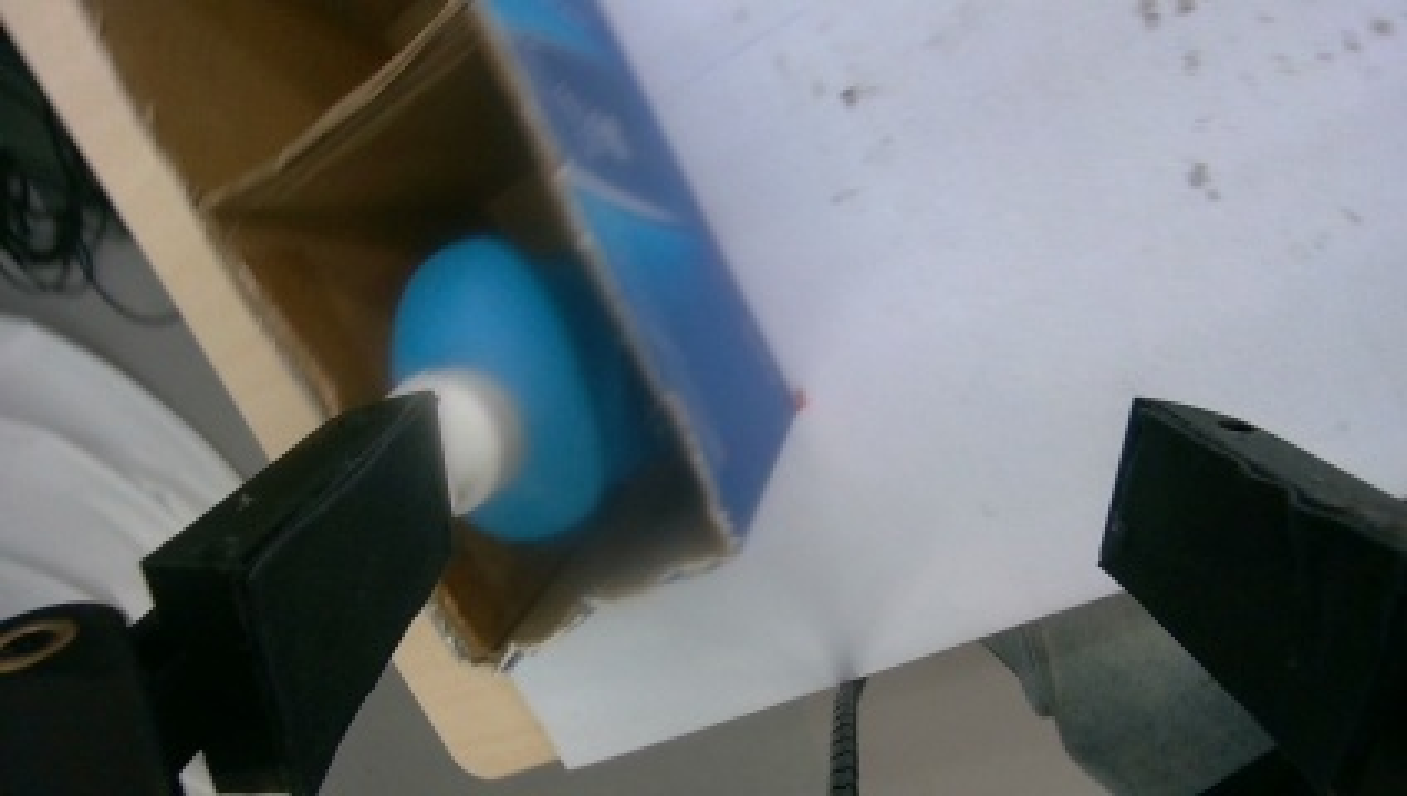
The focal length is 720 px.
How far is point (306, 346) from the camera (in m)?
0.205
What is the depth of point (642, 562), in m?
0.201
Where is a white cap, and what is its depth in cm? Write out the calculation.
Pixel: (482, 429)
Opposite edges: (440, 373), (498, 485)
Size in the image = √((498 - 440)² + (485 - 373)²) = 126 px
Real size ≈ 2.9 cm
Depth = focal length · real size / size in the image = 720 · 2.9 / 126 = 16.6 cm
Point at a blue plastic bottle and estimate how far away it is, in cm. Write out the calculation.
Pixel: (506, 343)
Opposite edges: (448, 247), (584, 517)
Size in the image = √((584 - 448)² + (517 - 247)²) = 302 px
Real size ≈ 8.2 cm
Depth = focal length · real size / size in the image = 720 · 8.2 / 302 = 19.5 cm
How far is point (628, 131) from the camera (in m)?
0.265
